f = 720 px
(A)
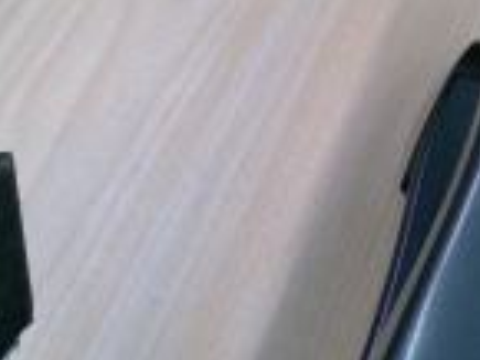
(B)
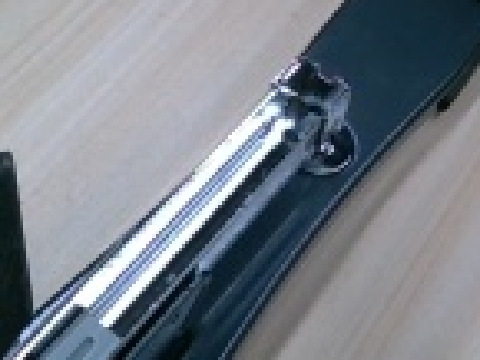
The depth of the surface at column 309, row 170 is 21.2 centimetres.
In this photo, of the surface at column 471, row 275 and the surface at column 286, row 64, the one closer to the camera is the surface at column 471, row 275.
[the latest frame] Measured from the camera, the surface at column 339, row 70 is 22.9 centimetres away.
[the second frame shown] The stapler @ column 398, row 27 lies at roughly 23.8 centimetres from the camera.
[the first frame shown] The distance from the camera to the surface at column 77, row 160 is 22.7 centimetres.
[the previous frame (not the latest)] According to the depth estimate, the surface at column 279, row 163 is 22.1 centimetres from the camera.
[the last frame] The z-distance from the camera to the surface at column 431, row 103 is 22.7 centimetres.
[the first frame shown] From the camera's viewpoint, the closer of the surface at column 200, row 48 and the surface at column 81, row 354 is the surface at column 81, row 354.
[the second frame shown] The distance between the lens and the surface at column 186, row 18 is 26.1 centimetres.
